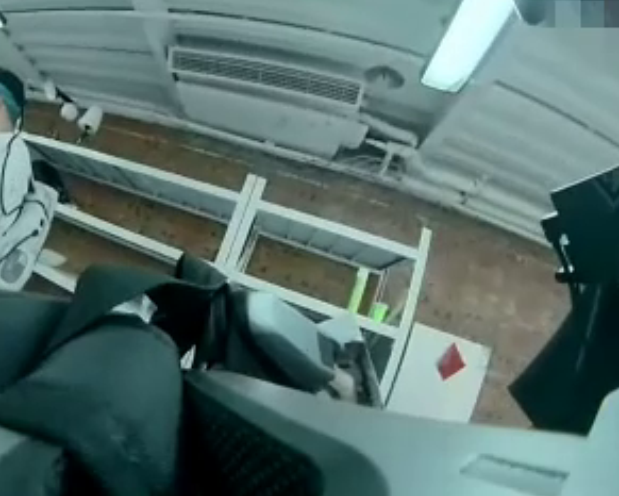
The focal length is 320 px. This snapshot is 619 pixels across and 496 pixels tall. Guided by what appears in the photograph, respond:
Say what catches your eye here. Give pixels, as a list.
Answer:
- black strap (139, 416)

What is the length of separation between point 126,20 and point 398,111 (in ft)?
7.061

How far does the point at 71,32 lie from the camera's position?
1914 millimetres

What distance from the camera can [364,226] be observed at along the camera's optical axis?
265.5 cm

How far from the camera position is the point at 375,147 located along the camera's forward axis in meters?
2.574

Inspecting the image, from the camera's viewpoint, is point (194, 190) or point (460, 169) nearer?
point (194, 190)

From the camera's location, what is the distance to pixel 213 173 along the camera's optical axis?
255.7cm

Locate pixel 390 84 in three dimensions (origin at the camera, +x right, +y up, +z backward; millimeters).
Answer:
(449, 797, -1601)

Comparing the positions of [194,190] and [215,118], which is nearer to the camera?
[194,190]

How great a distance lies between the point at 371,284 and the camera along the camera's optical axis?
98.11 inches

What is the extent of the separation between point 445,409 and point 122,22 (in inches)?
131.54

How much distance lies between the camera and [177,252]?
170.6 cm

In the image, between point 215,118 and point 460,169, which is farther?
point 460,169

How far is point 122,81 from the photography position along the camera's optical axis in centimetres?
257.0

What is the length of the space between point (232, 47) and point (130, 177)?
1.218 meters

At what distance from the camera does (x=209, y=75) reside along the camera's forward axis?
1.926 m

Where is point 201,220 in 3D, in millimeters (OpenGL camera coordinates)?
(-832, 214, -2438)

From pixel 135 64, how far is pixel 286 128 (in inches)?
59.90
